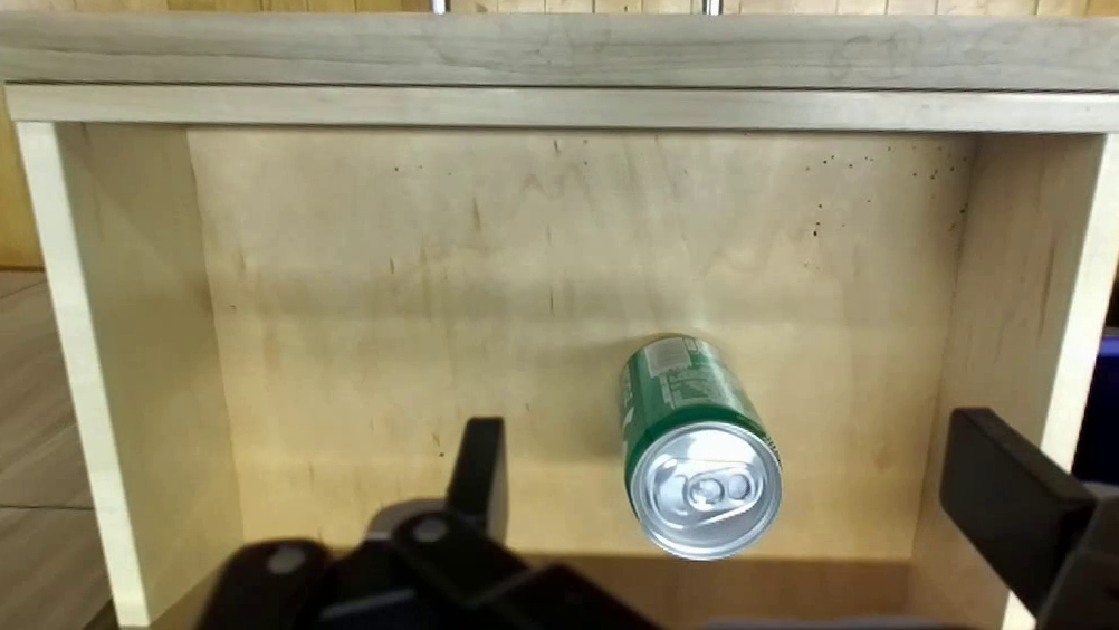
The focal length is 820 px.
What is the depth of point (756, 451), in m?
0.28
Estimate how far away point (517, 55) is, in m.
0.24
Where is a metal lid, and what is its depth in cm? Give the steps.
Position in the image: (706, 481)
Opposite edges: (630, 490), (780, 490)
Span in the image = 780 − 630 = 150 px
Physical span ≈ 5.3 cm
Distance from the camera = focal length × physical span ÷ span in the image = 820 × 5.3 ÷ 150 = 29.0 cm
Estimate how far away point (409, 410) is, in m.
0.40
